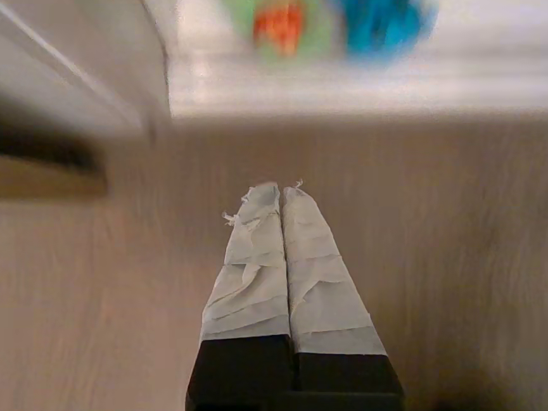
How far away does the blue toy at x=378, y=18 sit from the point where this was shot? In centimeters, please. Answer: 57 centimeters
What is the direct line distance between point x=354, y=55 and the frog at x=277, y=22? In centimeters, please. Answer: 13 centimeters
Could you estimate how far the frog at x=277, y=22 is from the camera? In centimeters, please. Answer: 63 centimeters
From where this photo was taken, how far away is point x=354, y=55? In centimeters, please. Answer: 65 centimeters
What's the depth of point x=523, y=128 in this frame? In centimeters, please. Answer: 75 centimeters
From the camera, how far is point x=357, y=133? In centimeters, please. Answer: 72 centimeters
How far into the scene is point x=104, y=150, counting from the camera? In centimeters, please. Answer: 67 centimeters
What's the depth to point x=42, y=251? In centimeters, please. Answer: 67 centimeters
